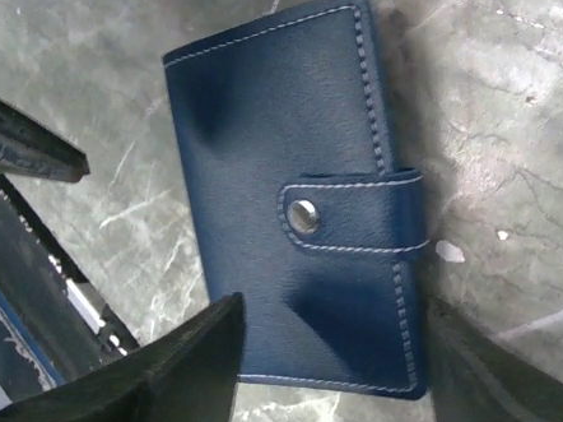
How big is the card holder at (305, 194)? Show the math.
Real span ≈ 10.3 cm
Edges: (268, 16), (347, 390)
Apparent span = sqrt((347 - 268)^2 + (390 - 16)^2) = 382 px
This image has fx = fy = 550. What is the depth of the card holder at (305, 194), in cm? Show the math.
Depth = focal length * real span / apparent span = 550 * 10.3 / 382 = 14.8 cm
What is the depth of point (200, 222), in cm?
17.5
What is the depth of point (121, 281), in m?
0.24
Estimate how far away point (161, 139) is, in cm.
20.2
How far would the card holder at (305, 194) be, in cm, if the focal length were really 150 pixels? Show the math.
Depth = focal length * real span / apparent span = 150 * 10.3 / 382 = 4.0 cm
